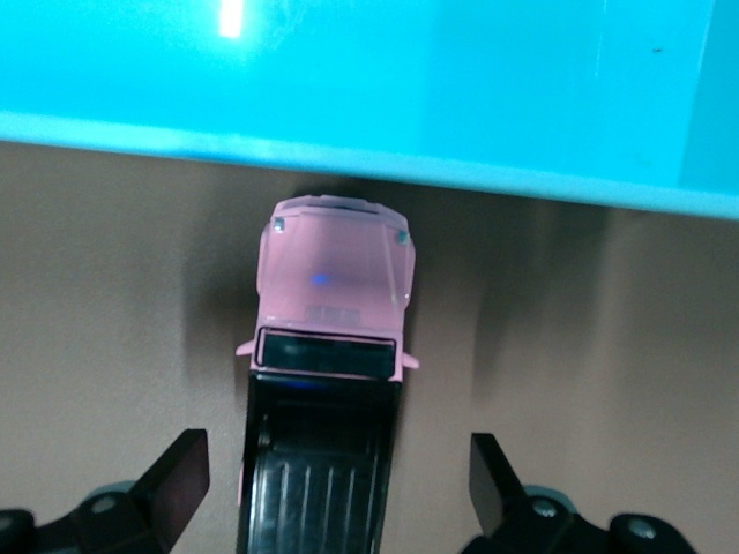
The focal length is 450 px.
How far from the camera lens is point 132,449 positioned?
0.182 metres

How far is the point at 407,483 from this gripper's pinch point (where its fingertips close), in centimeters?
4.7

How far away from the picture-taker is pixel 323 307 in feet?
0.472

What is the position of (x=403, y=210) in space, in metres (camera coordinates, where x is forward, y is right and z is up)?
(0.174, 0.012, 0.027)

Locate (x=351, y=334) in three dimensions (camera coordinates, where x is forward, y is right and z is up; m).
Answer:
(0.143, -0.007, -0.018)

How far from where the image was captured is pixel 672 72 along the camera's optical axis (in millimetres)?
170

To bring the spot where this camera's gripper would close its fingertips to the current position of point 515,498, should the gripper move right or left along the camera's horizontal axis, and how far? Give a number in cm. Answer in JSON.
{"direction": "right", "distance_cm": 4.7}

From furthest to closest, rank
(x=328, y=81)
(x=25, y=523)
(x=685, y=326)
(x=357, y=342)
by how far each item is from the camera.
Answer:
(x=685, y=326) > (x=328, y=81) > (x=357, y=342) > (x=25, y=523)

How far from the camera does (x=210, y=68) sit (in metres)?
0.161

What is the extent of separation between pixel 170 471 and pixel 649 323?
0.187 m

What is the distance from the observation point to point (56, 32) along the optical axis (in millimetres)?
157

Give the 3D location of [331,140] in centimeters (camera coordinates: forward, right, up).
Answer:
(16.7, -1.5, 5.2)

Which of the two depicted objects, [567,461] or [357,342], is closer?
[357,342]

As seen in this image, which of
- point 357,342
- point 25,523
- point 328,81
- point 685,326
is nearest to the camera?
point 25,523

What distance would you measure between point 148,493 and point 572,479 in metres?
0.170

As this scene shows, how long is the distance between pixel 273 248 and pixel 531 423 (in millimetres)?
131

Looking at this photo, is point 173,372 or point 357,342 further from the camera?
point 173,372

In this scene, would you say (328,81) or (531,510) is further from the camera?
(328,81)

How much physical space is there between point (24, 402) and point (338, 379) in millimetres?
134

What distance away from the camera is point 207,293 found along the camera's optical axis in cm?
17.4

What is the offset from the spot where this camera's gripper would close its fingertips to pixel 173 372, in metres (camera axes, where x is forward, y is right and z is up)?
(0.014, -0.069, 0.022)

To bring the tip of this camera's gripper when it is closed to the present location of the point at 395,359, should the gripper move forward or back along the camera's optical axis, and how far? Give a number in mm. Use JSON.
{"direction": "back", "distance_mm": 20}

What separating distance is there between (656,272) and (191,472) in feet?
0.622

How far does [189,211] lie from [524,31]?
0.142 metres

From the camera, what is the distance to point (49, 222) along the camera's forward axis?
0.167 m

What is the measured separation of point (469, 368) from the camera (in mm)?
185

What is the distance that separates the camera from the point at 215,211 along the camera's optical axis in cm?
17.0
